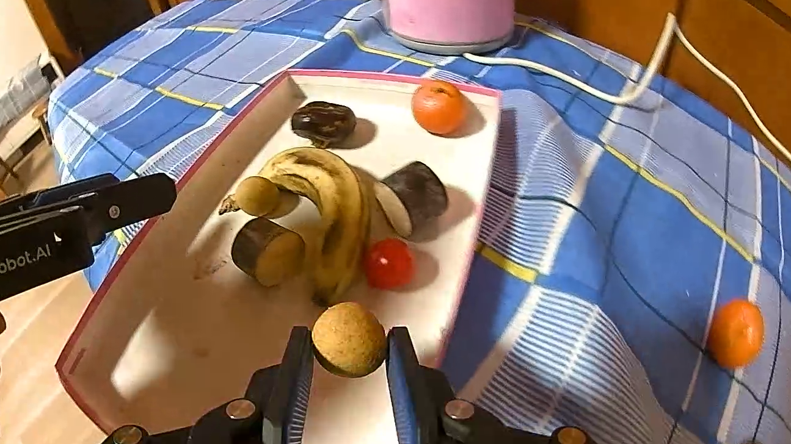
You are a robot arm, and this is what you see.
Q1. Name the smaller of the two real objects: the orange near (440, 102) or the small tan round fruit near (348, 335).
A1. the small tan round fruit

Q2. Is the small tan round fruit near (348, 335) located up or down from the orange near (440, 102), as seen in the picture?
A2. down

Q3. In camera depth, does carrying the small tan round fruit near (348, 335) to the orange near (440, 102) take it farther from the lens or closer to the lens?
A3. farther

